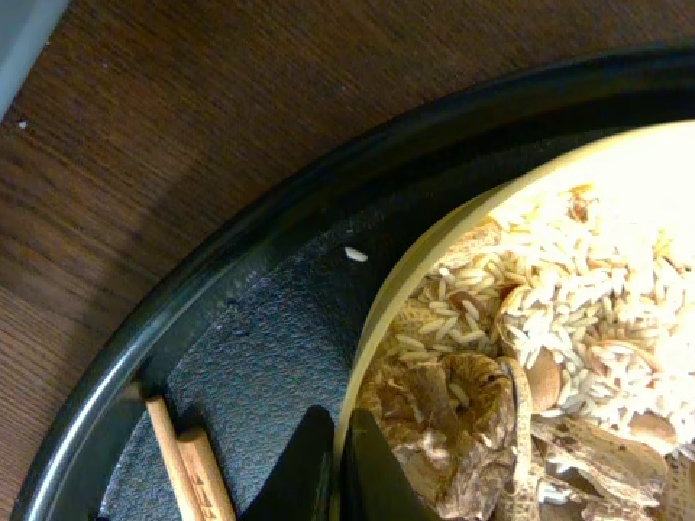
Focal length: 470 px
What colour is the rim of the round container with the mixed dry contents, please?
The rim of the container is pale yellow.
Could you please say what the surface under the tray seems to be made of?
It seems to be made of dark wood, or something with a wood-grain finish.
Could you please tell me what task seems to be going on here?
Possibly picking up or moving the bowl
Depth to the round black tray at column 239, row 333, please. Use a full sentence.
The distance between the lens and the round black tray at column 239, row 333 is 12.1 centimetres.
